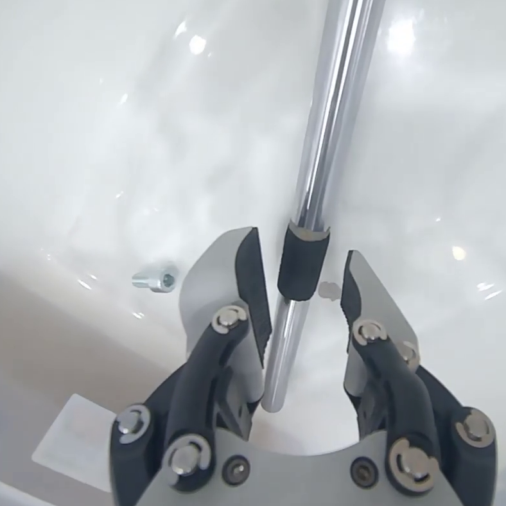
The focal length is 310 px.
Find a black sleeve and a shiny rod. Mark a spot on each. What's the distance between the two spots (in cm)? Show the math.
Black sleeve: at (300, 276), depth ≈ 13.7 cm
Shiny rod: at (340, 84), depth ≈ 10.5 cm
Gap across the image ≈ 6.9 cm
Depth gap = 13.7 − 10.5 = 3.2 cm
Total distance = √(gap across the image² + depth gap²) = √(6.9² + 3.2²) = 7.6 cm
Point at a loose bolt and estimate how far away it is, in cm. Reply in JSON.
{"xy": [157, 279], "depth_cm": 16.2}
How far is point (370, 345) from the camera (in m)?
0.087
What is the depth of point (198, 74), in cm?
11.3
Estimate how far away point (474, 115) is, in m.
0.109
